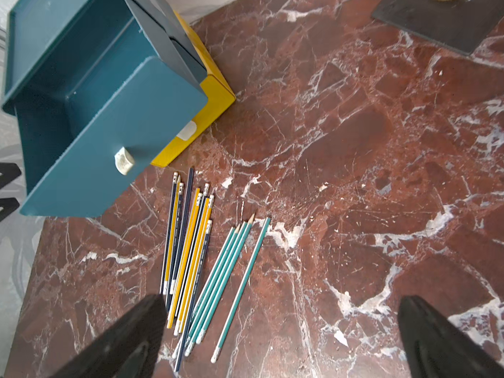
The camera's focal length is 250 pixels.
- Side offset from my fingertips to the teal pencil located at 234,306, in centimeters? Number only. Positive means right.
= -6.4
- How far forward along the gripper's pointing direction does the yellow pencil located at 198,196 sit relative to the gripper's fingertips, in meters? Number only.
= 0.279
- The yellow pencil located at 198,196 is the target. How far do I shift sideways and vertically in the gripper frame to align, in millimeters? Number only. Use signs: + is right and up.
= -139, -137
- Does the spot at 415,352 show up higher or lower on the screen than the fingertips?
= lower
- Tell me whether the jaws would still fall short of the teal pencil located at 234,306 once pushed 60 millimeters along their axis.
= yes
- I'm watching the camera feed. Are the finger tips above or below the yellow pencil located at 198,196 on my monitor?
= below
